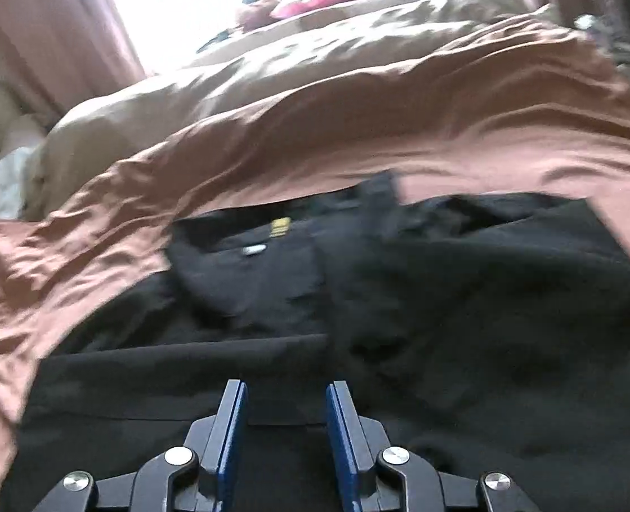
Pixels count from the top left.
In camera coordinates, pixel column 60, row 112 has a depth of 109.4cm.
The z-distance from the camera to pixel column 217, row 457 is 7.2cm.
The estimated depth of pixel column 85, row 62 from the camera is 100.9cm.
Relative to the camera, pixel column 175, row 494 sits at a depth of 6.1cm.
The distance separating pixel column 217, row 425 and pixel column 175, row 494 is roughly 2.6cm.
